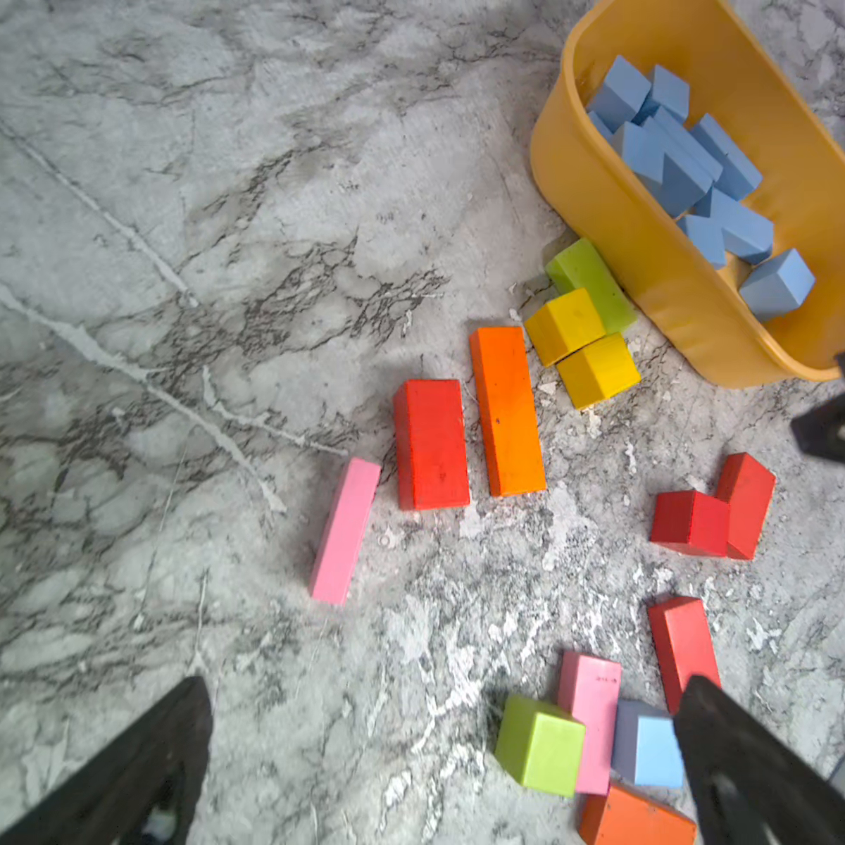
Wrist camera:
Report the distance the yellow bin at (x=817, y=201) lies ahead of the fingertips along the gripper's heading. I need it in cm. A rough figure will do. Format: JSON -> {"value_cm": 30}
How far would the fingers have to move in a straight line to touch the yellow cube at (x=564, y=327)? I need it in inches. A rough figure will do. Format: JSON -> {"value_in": 8}
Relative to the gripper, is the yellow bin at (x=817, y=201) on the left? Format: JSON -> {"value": false}
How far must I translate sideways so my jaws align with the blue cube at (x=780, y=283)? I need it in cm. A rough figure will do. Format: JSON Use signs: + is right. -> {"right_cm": 23}
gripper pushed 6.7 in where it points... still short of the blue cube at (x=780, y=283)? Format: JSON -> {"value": true}
